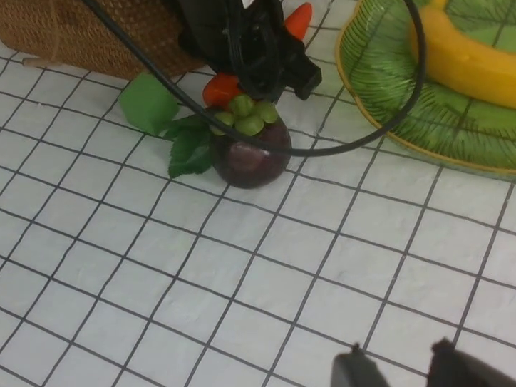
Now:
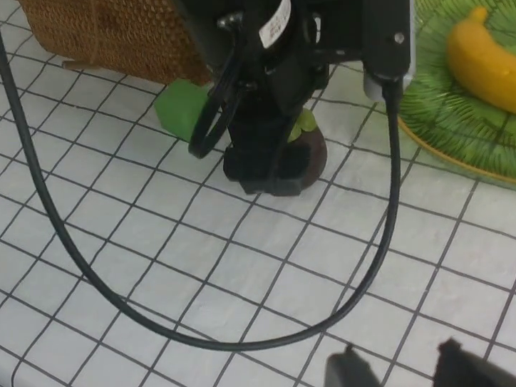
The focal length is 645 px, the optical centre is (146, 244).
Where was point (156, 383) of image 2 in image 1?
[129, 381]
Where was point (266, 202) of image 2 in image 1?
[234, 194]
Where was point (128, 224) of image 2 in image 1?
[97, 222]
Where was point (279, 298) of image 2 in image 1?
[250, 291]
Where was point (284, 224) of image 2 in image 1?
[253, 217]
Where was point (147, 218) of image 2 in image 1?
[116, 215]
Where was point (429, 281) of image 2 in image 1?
[396, 268]
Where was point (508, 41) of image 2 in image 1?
[468, 26]
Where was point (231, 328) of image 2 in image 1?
[203, 322]
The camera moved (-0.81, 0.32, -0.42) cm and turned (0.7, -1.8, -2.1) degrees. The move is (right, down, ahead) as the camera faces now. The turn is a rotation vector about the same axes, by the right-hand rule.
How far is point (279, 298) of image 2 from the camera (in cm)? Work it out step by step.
Same point in image 1: (250, 291)
Lens distortion: small
Corrected for the turn = (250, 291) rotated by (-0.7, 1.8, 2.1) degrees = (269, 303)
Shift in x = 269 - 279 = -10 px
Pixels from centre = 269 - 146 = 123 px
Depth = (focal length · move right - pixels from centre · move ahead) / shift = (645 · (-0.81) - 123 · (-0.42)) / (-10) = (-522.45 - (-51.66)) / (-10) = -470.79 / (-10) = 47.1 cm
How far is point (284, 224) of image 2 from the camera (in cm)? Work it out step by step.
Same point in image 1: (253, 217)
Lens distortion: small
Corrected for the turn = (253, 217) rotated by (-0.7, 1.8, 2.1) degrees = (275, 229)
Shift in x = 275 - 284 = -9 px, too small to triangulate
Depth by eye ≈ 50.4 cm
